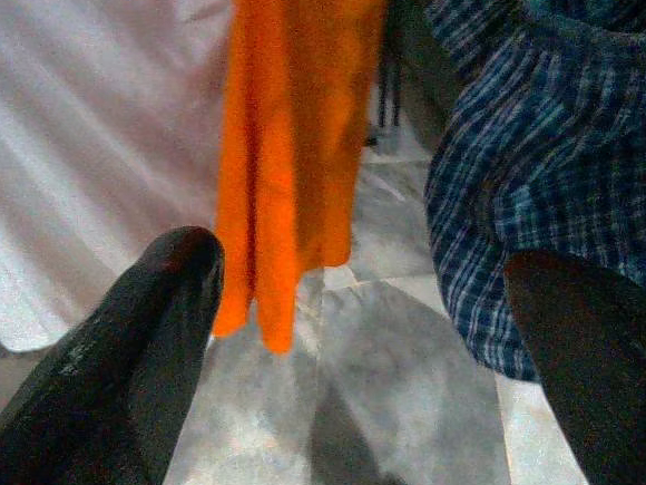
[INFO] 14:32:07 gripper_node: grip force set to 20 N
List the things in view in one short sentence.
There is a pale cloth, an orange cloth, a dark blue plaid cloth, a grey tiled floor and two dark gripper fingers.
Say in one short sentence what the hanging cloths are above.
The hanging cloths are above a tiled floor.
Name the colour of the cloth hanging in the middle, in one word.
Orange
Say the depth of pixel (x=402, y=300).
That's 80.7 centimetres.
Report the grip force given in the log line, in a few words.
20 N
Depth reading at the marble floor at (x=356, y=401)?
70.4 centimetres.
